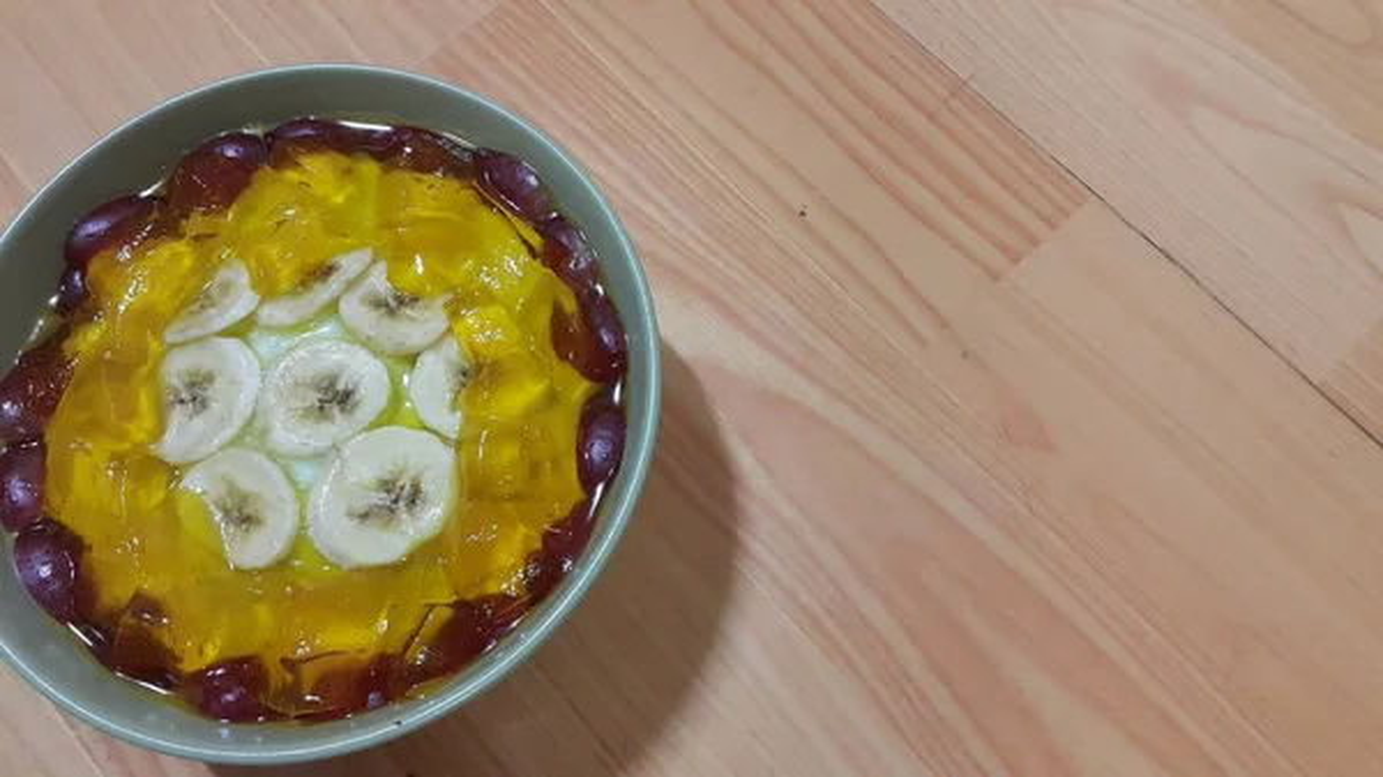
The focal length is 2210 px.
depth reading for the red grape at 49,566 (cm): 46
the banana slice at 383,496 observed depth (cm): 47
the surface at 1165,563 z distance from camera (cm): 51
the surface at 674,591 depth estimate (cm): 50
